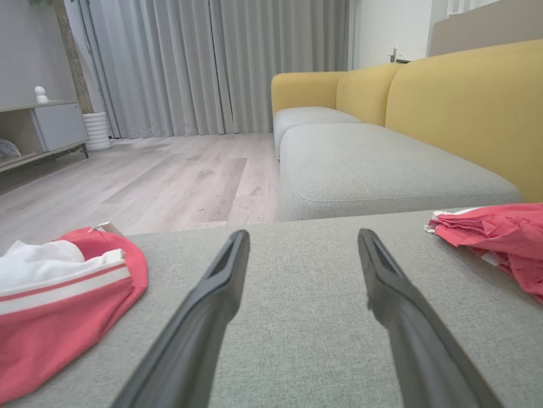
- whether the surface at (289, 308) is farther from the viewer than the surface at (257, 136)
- No.
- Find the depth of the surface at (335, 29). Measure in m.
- The surface at (335, 29) sits about 3.20m away.
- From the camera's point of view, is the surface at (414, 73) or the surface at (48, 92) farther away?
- That's the surface at (48, 92).
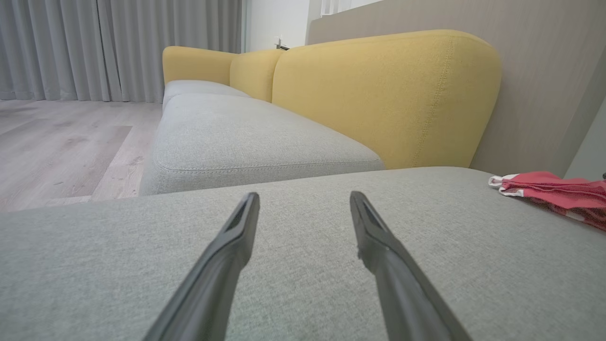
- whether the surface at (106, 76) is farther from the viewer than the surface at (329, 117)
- Yes.
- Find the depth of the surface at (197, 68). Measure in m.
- The surface at (197, 68) sits about 2.28m away.
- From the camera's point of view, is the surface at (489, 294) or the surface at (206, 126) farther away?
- That's the surface at (206, 126).
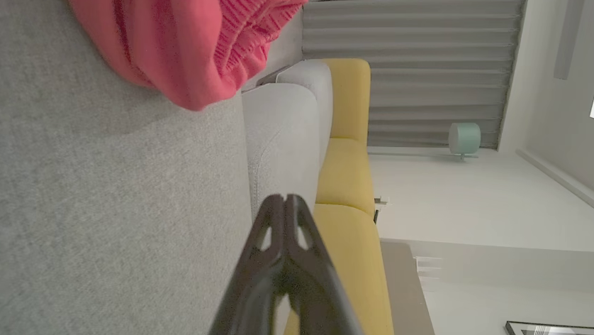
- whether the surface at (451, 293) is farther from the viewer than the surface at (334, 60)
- No.
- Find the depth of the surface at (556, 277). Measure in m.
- The surface at (556, 277) sits about 1.97m away.
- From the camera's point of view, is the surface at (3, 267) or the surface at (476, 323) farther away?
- That's the surface at (476, 323).
